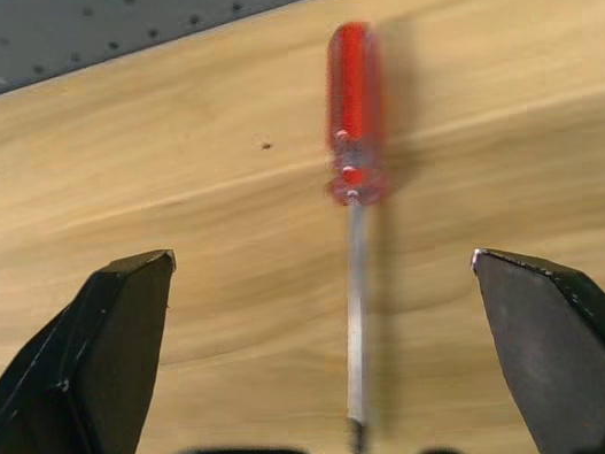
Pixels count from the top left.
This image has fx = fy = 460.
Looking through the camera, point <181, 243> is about 20.8cm away.
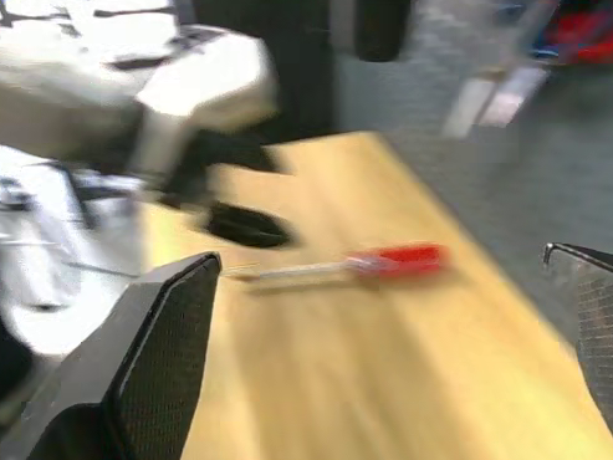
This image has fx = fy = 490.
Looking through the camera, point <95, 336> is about 7.3cm away.
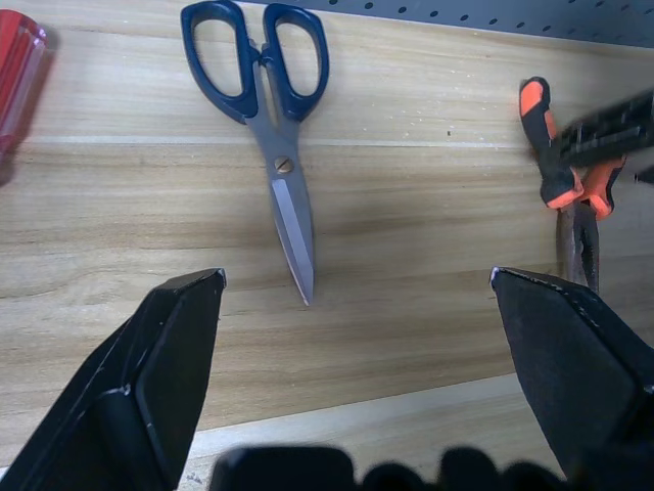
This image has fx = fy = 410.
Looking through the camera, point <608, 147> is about 19.6cm away.
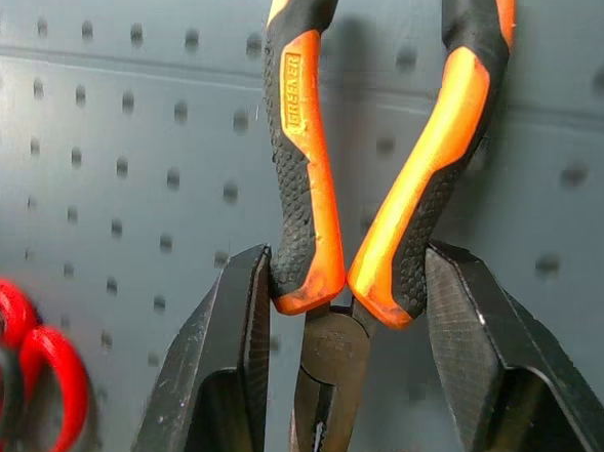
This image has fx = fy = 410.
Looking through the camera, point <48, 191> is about 15.8cm away.
